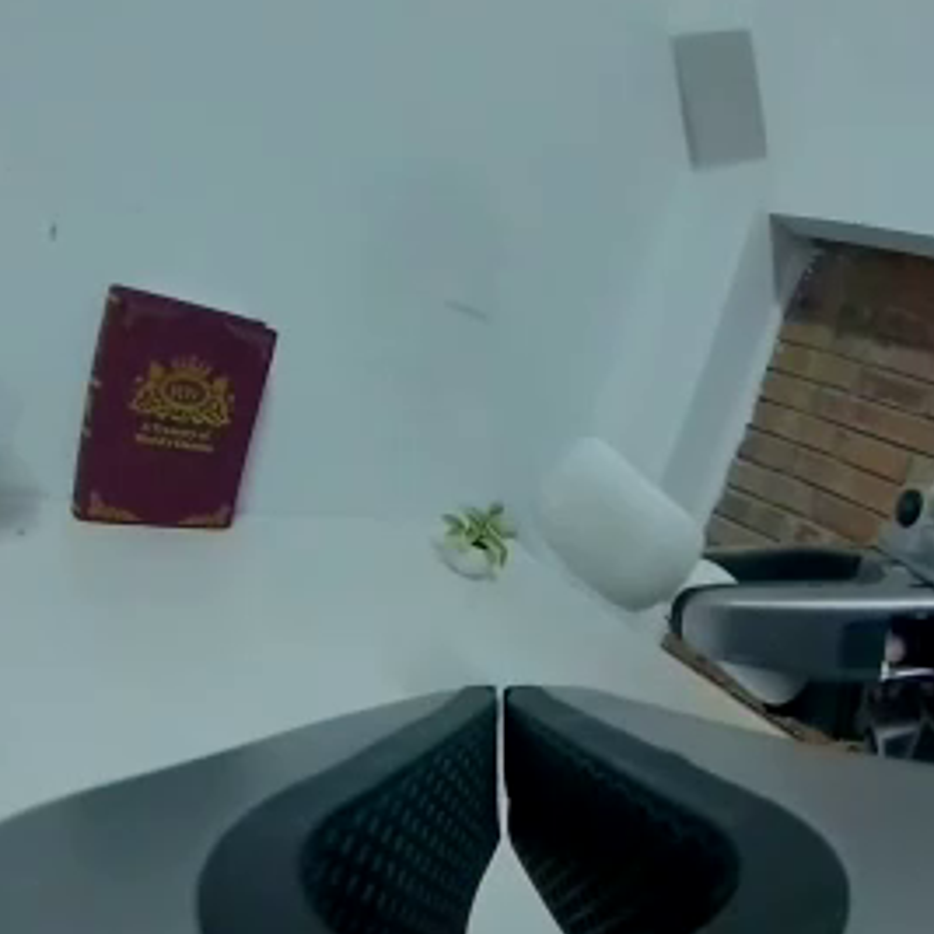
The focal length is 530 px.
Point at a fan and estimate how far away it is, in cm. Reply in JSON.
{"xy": [610, 515], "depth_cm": 18.8}
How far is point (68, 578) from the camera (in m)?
0.352
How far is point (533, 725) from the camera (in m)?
0.089
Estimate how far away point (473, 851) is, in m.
0.087
